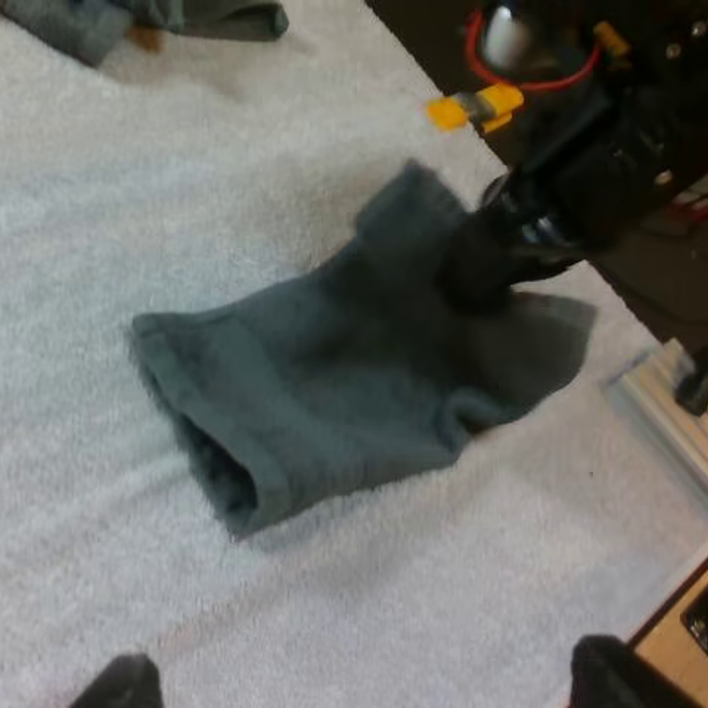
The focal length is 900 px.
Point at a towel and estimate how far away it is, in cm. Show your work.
Pixel: (341, 382)
Opposite edges: (322, 265), (436, 467)
Apparent size = √((436 - 322)² + (467 - 265)²) = 232 px
True size ≈ 13.3 cm
Distance from the camera = focal length · true size / apparent size = 900 · 13.3 / 232 = 51.6 cm
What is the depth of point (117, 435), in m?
0.422
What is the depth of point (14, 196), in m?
0.454
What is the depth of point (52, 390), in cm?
41.7
